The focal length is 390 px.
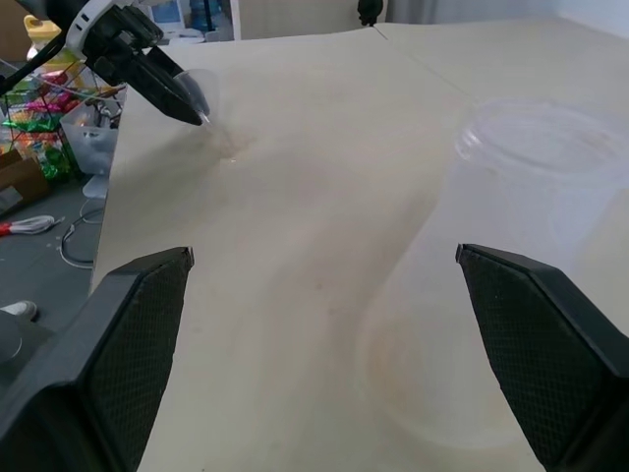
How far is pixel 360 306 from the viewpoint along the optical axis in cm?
23.0

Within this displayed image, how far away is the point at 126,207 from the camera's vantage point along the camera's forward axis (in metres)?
0.306

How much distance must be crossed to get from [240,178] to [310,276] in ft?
0.426

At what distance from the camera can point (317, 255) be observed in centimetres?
26.4

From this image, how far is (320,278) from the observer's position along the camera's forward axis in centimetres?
24.8

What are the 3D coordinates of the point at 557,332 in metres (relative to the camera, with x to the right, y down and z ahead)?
(0.042, 0.016, 0.065)

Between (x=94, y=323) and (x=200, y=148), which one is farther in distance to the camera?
(x=200, y=148)

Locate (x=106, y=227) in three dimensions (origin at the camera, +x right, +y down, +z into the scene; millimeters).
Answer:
(-150, -7, 289)

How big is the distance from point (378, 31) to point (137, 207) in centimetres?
60.3

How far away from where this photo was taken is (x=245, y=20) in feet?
3.178

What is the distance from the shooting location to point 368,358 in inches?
8.04

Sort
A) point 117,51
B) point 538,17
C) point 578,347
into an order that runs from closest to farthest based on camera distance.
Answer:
point 578,347 → point 117,51 → point 538,17

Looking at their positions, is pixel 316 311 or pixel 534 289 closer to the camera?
pixel 534 289

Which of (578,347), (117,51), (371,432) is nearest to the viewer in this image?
(578,347)

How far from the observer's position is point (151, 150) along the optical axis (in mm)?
368

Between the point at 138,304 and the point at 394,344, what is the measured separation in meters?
0.166

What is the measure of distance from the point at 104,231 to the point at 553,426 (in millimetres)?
295

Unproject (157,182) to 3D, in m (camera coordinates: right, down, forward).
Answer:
(-0.129, -0.046, 0.332)

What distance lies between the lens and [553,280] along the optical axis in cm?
7.2

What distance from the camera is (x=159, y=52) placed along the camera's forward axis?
36.7 centimetres

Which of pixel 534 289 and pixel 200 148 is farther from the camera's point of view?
pixel 200 148

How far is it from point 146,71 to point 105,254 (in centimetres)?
16.7
